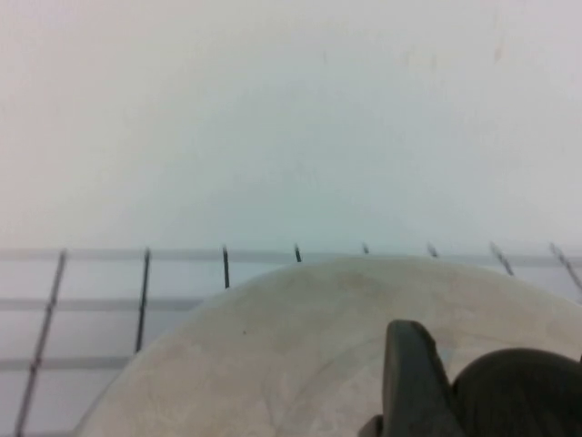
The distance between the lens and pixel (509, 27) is 27.8 centimetres.
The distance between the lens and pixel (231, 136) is 29.8 centimetres.
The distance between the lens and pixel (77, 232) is 32.1 centimetres.
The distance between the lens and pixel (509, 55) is 29.0 centimetres.
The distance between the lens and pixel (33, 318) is 28.9 centimetres.
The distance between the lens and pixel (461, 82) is 29.6 centimetres.
